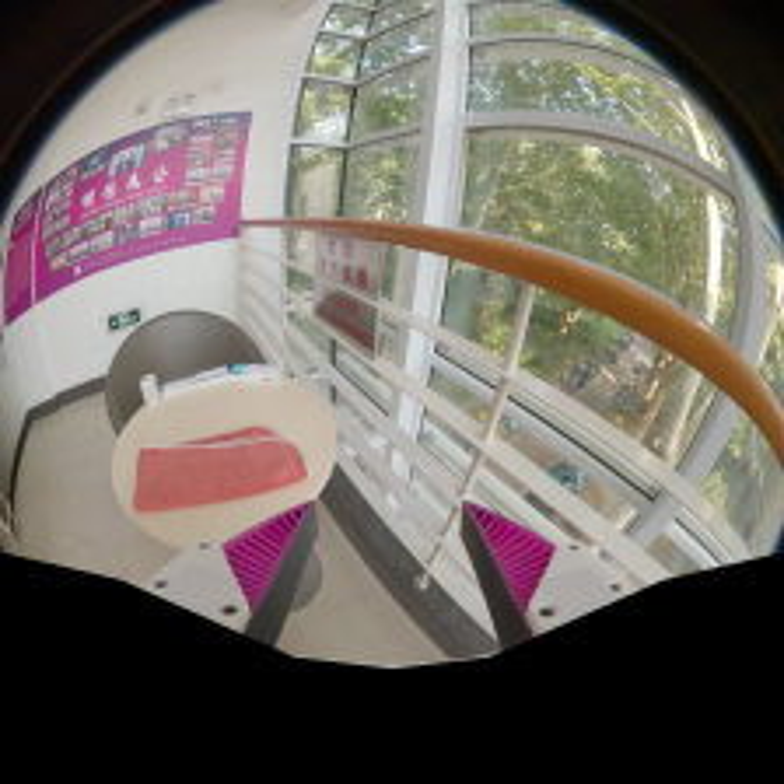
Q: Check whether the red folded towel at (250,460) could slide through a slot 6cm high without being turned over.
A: Yes.
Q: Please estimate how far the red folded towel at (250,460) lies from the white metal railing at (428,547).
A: Approx. 66.2cm.
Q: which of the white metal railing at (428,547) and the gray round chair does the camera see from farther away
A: The gray round chair.
